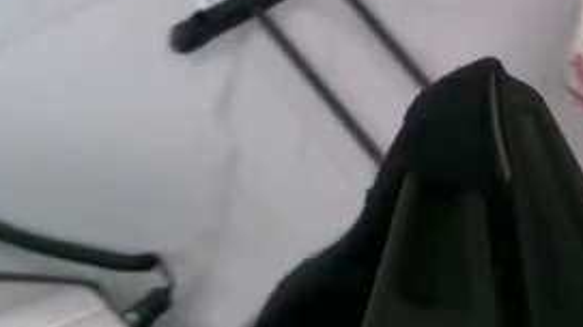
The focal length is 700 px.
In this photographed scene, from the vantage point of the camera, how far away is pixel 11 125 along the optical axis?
1.013m

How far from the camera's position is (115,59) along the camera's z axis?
106.0 cm

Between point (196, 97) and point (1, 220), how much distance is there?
0.970ft

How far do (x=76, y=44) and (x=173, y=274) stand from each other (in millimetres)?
365

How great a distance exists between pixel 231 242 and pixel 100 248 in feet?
0.542

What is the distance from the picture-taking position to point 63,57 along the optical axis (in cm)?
105.5

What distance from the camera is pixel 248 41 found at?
1.090 meters

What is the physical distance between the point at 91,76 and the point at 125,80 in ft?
0.153

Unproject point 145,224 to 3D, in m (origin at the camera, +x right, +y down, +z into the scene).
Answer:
(-0.190, 0.080, 0.990)

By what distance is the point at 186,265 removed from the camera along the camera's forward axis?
97.8 centimetres

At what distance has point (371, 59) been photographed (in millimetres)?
1104

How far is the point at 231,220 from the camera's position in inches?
39.50

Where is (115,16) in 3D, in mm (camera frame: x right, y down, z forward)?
(-257, -220, 1081)

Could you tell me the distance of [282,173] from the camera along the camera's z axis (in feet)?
3.383

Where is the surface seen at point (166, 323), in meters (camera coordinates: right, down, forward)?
(-0.155, 0.204, 0.951)

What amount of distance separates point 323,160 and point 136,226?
0.272 metres

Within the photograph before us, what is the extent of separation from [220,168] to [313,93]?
18.0 cm

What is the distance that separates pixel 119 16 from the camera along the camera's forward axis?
3.546 feet
